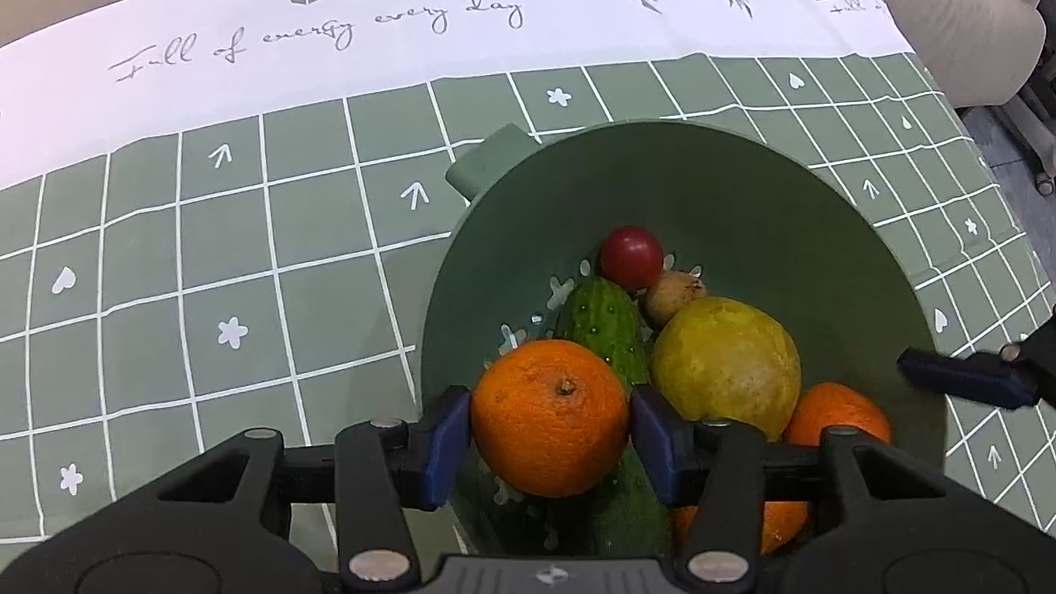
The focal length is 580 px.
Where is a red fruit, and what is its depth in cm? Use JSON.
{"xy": [631, 255], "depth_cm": 23.8}
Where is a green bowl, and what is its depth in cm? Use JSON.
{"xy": [773, 241], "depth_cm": 24.2}
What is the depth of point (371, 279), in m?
0.243
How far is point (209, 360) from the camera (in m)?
0.210
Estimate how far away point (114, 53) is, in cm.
27.2
